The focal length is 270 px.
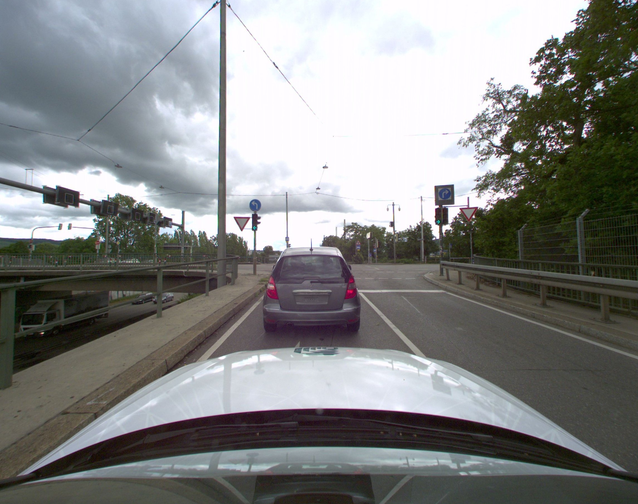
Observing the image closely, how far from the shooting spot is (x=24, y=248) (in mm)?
46064

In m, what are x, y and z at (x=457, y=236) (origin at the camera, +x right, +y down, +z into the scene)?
(25.43, -2.84, 50.61)

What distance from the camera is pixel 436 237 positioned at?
4879 centimetres

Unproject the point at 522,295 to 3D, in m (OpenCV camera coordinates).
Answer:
(5.81, 1.21, 7.91)

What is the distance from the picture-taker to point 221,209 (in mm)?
10078

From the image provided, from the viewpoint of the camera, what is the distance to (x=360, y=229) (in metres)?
71.5

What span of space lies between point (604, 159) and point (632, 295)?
19.7 feet

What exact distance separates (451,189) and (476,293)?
7.27 metres

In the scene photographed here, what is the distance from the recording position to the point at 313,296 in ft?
14.7

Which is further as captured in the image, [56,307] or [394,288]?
[56,307]

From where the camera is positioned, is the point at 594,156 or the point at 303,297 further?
the point at 594,156

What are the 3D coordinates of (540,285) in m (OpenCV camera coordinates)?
(5.23, 0.77, 6.55)

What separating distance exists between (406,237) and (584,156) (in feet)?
162

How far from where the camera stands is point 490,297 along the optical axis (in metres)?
7.68

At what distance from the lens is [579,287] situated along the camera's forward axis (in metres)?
5.50

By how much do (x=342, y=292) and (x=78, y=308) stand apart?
116 feet

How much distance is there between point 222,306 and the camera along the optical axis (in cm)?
620

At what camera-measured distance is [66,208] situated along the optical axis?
2092 cm

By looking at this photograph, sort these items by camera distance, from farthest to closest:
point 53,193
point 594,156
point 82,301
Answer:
1. point 82,301
2. point 53,193
3. point 594,156

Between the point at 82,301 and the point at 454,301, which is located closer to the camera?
the point at 454,301

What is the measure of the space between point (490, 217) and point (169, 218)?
3539 centimetres

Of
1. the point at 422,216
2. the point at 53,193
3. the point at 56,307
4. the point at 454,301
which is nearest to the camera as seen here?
the point at 454,301

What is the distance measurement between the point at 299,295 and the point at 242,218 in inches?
392
